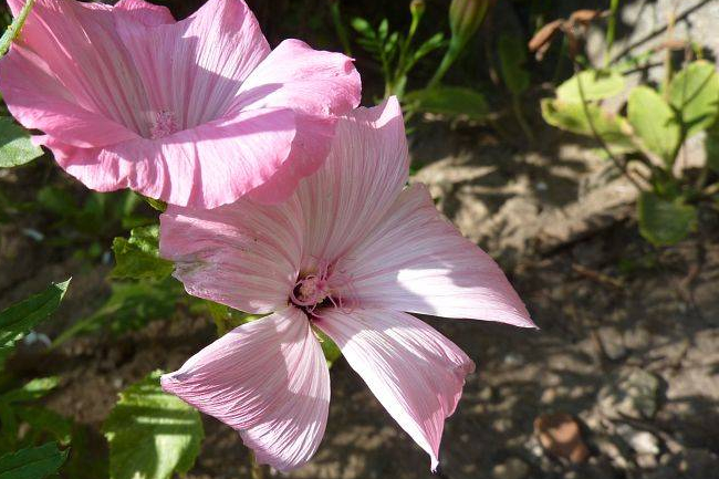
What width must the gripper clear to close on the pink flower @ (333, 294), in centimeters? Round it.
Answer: about 7 cm
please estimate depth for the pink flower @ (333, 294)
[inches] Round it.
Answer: about 10 in
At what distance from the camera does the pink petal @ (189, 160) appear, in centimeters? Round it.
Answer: about 20 cm
